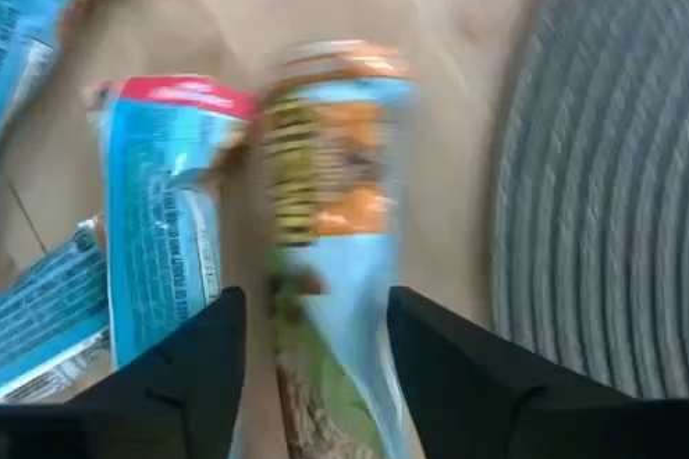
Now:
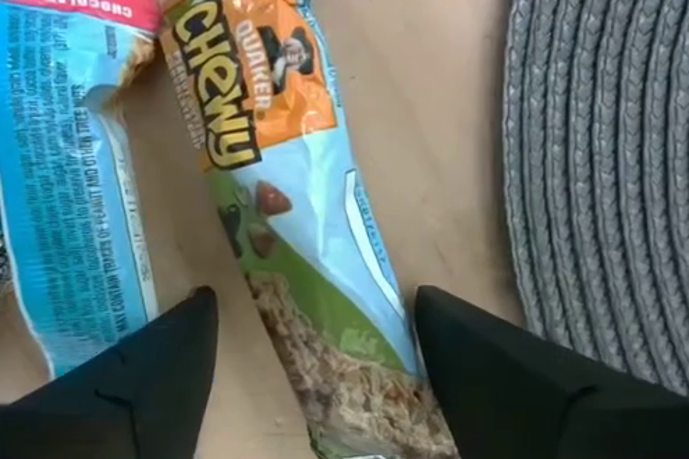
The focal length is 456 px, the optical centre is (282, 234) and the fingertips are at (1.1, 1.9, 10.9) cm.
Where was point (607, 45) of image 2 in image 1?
[599, 162]
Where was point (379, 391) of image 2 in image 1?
out of view
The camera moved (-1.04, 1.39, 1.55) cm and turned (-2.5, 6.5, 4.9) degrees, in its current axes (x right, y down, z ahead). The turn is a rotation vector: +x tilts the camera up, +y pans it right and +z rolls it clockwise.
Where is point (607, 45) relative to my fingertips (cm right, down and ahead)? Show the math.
In image 1: (599, 162)
Lens distortion: small
Without the rotation = (599, 162) rotated by (2.5, -6.5, -4.9) degrees = (522, 124)
Shift in x = 522 − 607 = -85 px
Pixels from centre = 522 − 282 = 240 px
Depth = (focal length × move right − pixels from centre × move ahead) ÷ shift = (456 × (-1.04) − 240 × 1.55) ÷ (-85) = (-474.24 − 372) ÷ (-85) = -846.24 ÷ (-85) = 10.0 cm
Right of the camera = (x − centre x) × depth ÷ focal length = (607 − 282) × 10.0 ÷ 456 = 7.1 cm
Down from the camera = (y − centre y) × depth ÷ focal length = (45 − 234) × 10.0 ÷ 456 = -4.1 cm
Offset = (right, down, depth) − fingertips = (7.1, -4.1, 10.0) − (1.1, 1.9, 10.9) = (6.0, -6.0, -0.9) cm
Would closing now pinch that exact spot? no
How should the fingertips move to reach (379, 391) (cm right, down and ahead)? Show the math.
In image 1: out of view, so can't triangulate
Depth by eye ≈ 9.4 cm
Right of the camera = (x − centre x) × depth ÷ focal length = (379 − 282) × 9.4 ÷ 456 = 2.0 cm
Down from the camera = (y − centre y) × depth ÷ focal length = (391 − 234) × 9.4 ÷ 456 = 3.2 cm
Offset = (right, down, depth) − fingertips = (2.0, 3.2, 9.4) − (1.1, 1.9, 10.9) = (0.9, 1.3, -1.5) cm
Would closing now pinch that exact spot? yes
